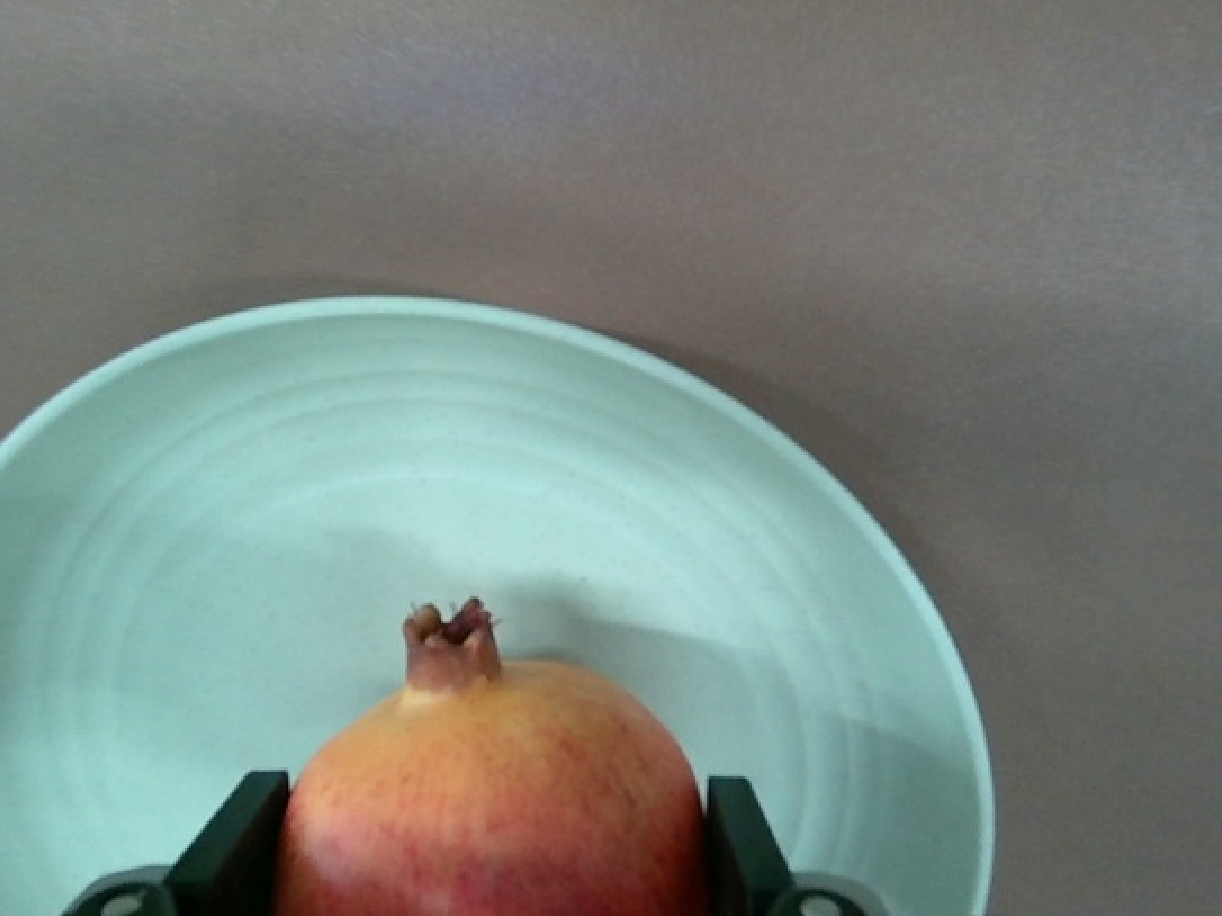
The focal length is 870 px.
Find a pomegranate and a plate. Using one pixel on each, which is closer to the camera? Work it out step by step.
Pomegranate: pixel (493, 860), depth ≈ 12.4 cm
Plate: pixel (163, 590), depth ≈ 18.6 cm
Comparison: 12.4 < 18.6
Answer: pomegranate
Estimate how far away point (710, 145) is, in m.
0.157
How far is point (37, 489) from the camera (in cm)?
16.7
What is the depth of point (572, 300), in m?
0.168
